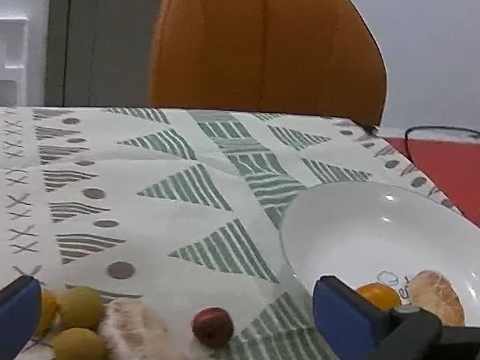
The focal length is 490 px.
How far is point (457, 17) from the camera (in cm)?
99.7
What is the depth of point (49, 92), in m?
1.734
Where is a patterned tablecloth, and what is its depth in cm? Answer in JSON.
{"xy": [66, 189], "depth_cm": 39.6}
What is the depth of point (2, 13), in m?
1.548
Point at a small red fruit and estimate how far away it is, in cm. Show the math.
Pixel: (213, 324)
Edges: (191, 331), (234, 327)
Apparent span = √((234 - 191)² + (331 - 327)²) = 43 px
Real span ≈ 2.5 cm
Distance = focal length · real span / apparent span = 490 · 2.5 / 43 = 28.5 cm
